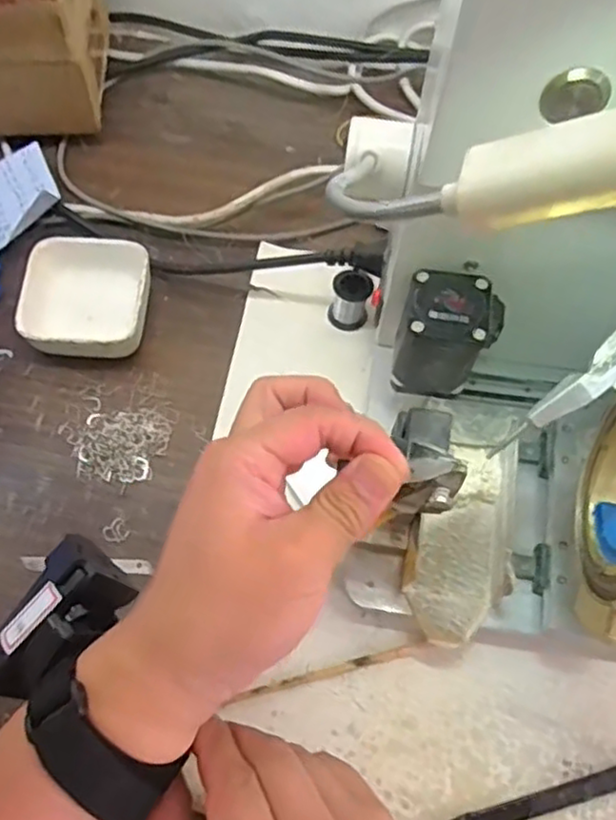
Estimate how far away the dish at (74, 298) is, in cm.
47.2
